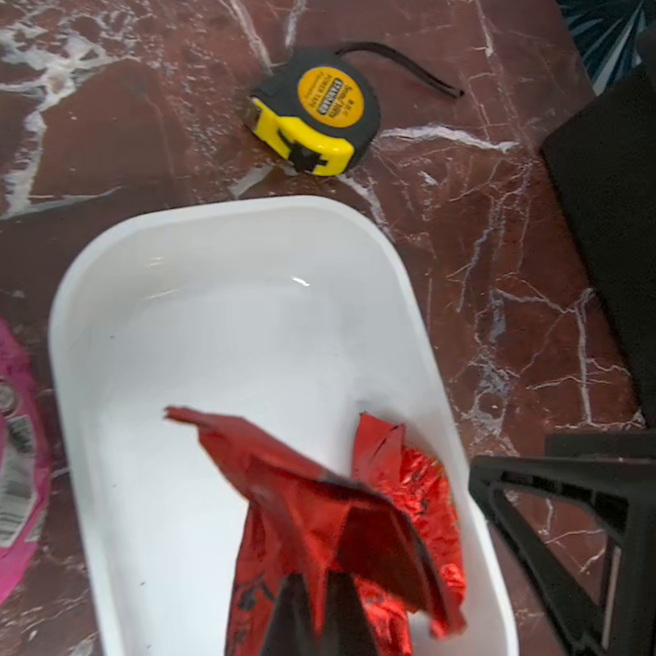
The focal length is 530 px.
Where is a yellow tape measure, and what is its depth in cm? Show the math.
Pixel: (312, 113)
Opposite edges: (316, 48), (373, 137)
Size in the image = sqrt((373 - 316)^2 + (137 - 48)^2) = 106 px
Actual size: about 6.4 cm
Depth = focal length * actual size / size in the image = 530 * 6.4 / 106 = 32.0 cm
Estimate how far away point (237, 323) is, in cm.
29.3
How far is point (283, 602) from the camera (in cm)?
8.4
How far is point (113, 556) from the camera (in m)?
0.240
